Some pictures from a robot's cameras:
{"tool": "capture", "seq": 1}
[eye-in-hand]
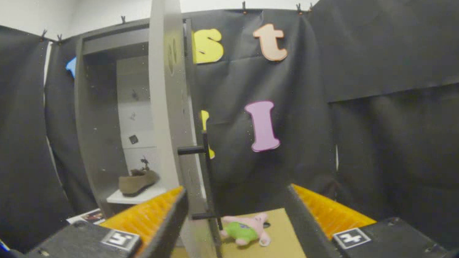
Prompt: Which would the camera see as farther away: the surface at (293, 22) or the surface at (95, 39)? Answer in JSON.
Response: {"answer": "surface at (293, 22)"}

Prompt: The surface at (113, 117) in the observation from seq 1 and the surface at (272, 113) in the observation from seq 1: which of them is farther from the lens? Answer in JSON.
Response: {"answer": "surface at (272, 113) in the observation from seq 1"}

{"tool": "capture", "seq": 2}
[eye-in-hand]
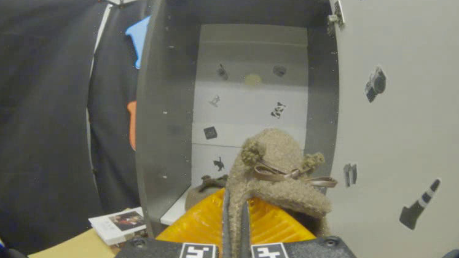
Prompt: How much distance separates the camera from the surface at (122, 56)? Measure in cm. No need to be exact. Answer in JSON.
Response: {"answer_cm": 86}

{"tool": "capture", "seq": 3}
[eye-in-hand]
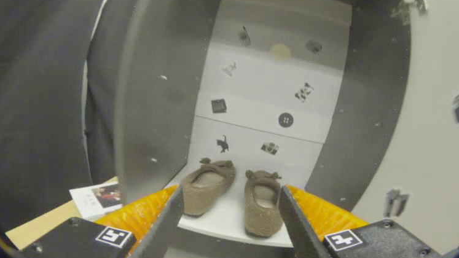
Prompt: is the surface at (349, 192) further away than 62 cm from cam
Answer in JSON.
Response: {"answer": false}

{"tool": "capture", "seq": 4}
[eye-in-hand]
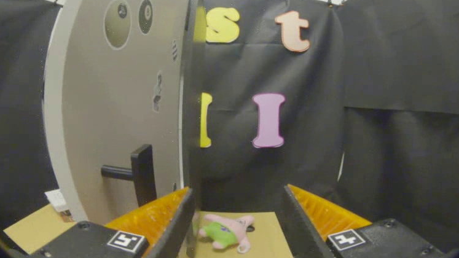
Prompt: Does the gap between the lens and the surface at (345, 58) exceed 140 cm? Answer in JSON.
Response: {"answer": false}

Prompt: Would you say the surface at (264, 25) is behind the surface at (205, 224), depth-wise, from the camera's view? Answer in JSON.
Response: {"answer": true}

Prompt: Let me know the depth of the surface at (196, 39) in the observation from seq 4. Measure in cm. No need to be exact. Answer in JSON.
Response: {"answer_cm": 45}

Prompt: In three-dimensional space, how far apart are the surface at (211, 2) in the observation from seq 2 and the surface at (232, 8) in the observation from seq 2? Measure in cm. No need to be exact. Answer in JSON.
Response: {"answer_cm": 7}

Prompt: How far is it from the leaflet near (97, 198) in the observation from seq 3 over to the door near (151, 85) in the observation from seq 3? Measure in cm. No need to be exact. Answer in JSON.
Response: {"answer_cm": 56}

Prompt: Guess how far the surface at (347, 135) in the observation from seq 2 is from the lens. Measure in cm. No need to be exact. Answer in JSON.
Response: {"answer_cm": 26}

